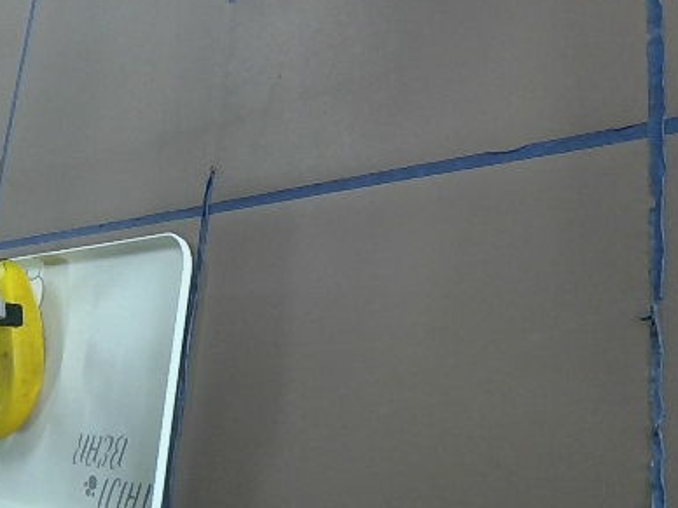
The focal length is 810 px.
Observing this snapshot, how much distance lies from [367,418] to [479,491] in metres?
0.10

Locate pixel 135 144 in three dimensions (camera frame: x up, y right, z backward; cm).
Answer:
(11.2, -20.6, -82.4)

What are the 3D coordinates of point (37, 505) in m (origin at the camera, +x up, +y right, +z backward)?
(-0.244, -0.292, -0.788)

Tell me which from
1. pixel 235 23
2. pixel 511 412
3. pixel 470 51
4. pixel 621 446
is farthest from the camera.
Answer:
pixel 235 23

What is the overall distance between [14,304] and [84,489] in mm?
196

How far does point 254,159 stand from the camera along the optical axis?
27.46 inches

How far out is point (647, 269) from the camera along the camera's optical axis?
0.45 metres

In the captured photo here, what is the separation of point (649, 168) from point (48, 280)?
2.103ft

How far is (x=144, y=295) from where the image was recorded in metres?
0.75

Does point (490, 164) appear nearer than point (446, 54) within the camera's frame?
Yes

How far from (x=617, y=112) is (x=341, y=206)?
0.22 metres

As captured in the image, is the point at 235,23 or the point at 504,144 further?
the point at 235,23

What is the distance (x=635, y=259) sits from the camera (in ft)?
1.50

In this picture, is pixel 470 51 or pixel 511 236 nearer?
pixel 511 236

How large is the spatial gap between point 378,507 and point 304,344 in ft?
0.44

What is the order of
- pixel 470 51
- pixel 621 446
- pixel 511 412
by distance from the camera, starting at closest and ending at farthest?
pixel 621 446 < pixel 511 412 < pixel 470 51

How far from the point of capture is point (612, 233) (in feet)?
1.55

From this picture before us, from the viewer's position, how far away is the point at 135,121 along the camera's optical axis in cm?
83.4

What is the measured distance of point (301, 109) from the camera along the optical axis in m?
0.67

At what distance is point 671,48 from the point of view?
0.47 m

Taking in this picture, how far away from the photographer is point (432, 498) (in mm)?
509

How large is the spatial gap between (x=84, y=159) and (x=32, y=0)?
314mm

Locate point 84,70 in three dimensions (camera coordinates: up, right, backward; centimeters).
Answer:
(20.9, -29.0, -92.6)
